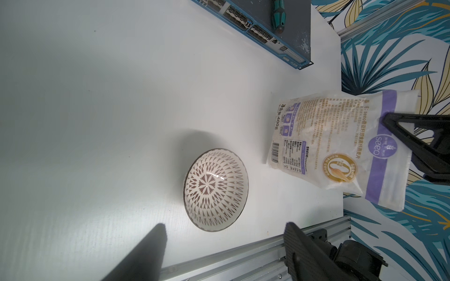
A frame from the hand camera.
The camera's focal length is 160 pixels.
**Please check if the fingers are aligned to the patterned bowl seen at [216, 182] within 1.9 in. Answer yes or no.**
No

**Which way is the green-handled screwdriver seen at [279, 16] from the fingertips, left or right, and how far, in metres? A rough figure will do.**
Roughly 0.12 m right for the green-handled screwdriver seen at [279, 16].

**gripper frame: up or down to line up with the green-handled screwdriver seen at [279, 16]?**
In gripper coordinates, pointing straight at the green-handled screwdriver seen at [279, 16] requires the gripper to move up.

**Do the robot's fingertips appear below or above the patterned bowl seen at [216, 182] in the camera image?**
In the camera image, the robot's fingertips are below the patterned bowl seen at [216, 182].

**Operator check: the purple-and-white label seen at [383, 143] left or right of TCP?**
Going by the photo, right.

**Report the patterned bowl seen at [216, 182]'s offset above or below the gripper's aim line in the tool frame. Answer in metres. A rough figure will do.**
For the arm to point straight at the patterned bowl seen at [216, 182], its up/down shift in gripper coordinates is 0.10 m down.

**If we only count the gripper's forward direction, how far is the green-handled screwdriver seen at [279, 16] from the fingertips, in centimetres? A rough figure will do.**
That'd be 35 cm.

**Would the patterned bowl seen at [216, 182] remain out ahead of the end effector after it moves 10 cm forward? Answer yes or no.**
Yes

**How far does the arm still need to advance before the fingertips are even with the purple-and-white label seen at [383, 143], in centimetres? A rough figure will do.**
12 cm along the approach axis.

